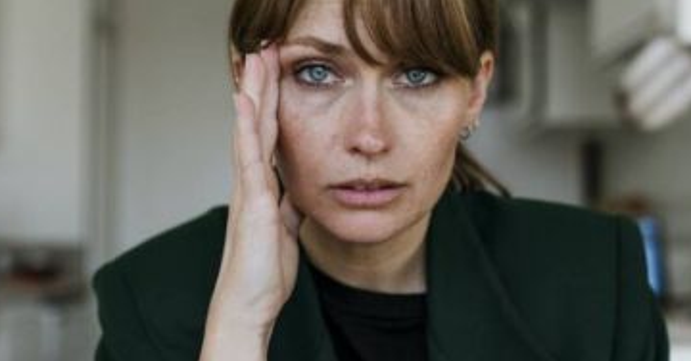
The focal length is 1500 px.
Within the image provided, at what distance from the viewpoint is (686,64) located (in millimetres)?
3272

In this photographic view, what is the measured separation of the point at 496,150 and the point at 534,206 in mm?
4652

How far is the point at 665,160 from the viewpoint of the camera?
4693 mm

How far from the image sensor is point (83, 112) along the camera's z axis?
5.45 meters

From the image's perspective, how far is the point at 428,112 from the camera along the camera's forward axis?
121cm

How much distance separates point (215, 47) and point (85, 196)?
104cm

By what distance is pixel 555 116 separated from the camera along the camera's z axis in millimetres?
4613

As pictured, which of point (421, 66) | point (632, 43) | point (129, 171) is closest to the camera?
point (421, 66)

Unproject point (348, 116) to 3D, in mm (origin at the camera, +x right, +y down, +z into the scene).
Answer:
(2, -51, 1189)

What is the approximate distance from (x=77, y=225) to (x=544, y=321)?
4265 mm

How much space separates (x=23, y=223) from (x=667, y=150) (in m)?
2.31

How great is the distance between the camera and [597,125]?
4915 mm

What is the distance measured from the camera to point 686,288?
4033mm

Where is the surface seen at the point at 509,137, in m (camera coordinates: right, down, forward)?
(0.66, -0.17, 6.04)

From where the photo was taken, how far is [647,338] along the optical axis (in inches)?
51.5

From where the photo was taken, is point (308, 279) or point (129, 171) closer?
point (308, 279)

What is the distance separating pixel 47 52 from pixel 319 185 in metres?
4.36

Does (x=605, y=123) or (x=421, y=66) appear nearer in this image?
(x=421, y=66)

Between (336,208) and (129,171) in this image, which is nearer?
(336,208)

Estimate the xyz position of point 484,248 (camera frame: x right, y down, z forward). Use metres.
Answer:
(0.13, 0.06, 1.36)

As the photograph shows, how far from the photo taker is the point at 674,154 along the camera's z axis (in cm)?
458

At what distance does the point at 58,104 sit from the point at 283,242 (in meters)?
4.29

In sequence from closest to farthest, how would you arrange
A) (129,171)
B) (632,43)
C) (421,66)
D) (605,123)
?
1. (421,66)
2. (632,43)
3. (605,123)
4. (129,171)
